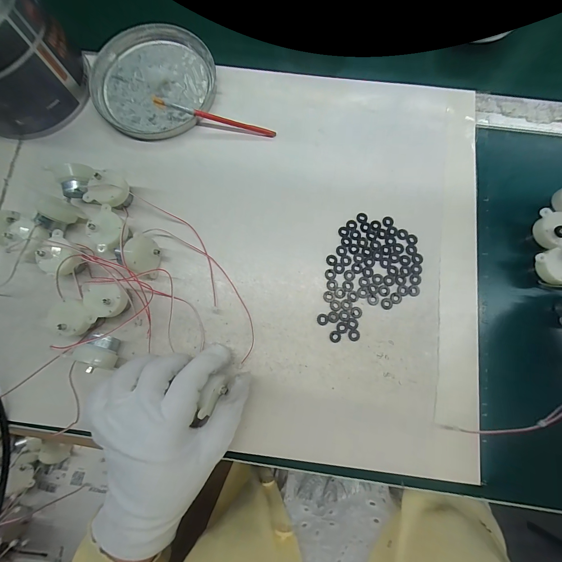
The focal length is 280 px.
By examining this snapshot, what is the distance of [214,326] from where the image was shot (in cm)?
25.3

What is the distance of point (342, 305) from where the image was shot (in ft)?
0.838

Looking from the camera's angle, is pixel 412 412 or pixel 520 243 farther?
pixel 520 243

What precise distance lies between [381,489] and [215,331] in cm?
19.5

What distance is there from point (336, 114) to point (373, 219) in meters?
0.124

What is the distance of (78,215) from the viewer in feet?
0.871

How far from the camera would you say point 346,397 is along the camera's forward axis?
9.42 inches

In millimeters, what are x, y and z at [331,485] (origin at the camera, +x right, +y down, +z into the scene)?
(47, 188, 253)

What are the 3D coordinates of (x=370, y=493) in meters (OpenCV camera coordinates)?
(0.074, 0.175, 0.226)

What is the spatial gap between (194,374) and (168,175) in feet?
0.643

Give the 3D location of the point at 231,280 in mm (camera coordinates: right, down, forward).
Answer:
(-47, 0, 261)

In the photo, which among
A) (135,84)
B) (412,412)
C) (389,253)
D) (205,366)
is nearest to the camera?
(205,366)

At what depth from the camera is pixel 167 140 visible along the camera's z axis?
0.960ft

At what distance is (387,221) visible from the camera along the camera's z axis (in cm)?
27.0

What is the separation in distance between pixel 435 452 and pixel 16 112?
494 millimetres

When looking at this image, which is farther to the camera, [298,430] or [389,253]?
[389,253]

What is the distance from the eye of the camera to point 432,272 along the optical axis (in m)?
0.261

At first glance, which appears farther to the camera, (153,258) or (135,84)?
(135,84)

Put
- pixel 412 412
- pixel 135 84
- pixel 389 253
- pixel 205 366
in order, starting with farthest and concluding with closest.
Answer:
pixel 135 84
pixel 389 253
pixel 412 412
pixel 205 366

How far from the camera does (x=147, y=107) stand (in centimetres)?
29.7

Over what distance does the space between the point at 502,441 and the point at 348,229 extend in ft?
0.744

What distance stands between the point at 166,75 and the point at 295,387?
0.347m

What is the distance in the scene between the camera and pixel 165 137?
29.1cm
